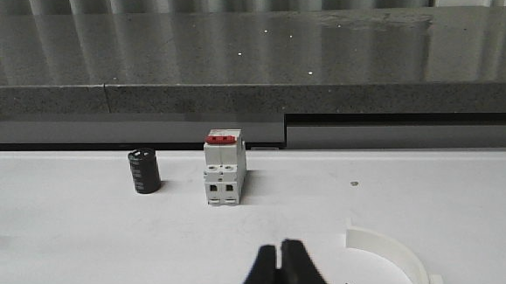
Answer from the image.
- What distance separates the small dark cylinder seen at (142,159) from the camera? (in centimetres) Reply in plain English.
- The depth of the small dark cylinder seen at (142,159) is 48.2 cm.
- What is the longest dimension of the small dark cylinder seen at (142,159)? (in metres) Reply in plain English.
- The real-world length of the small dark cylinder seen at (142,159) comes to approximately 0.051 m.
